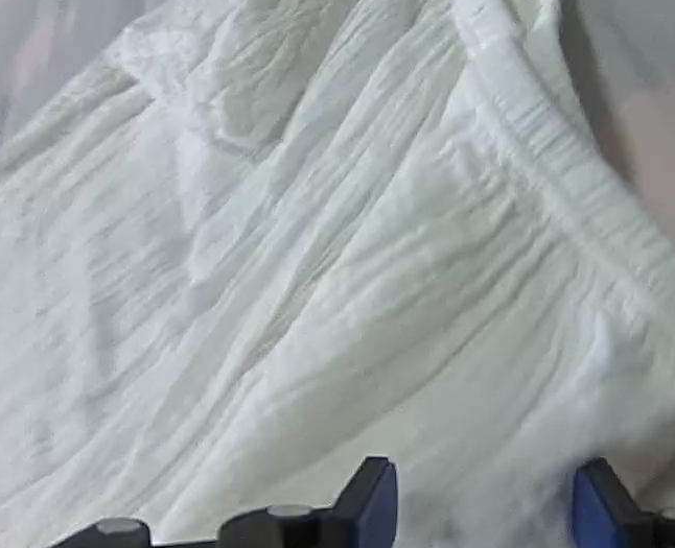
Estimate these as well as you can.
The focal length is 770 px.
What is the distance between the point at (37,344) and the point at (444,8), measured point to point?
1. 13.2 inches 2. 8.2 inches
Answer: 2
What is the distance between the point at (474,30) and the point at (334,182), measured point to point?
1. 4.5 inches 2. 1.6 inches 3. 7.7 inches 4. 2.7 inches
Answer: 4
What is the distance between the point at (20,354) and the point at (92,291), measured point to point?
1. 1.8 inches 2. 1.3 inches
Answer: 1
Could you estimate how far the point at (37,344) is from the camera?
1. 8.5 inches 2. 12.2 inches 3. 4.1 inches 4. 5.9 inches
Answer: 2
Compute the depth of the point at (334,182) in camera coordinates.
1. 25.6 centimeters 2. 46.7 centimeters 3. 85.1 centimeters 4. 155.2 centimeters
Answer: 1
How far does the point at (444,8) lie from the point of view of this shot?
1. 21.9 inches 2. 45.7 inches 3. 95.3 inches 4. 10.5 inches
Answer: 4
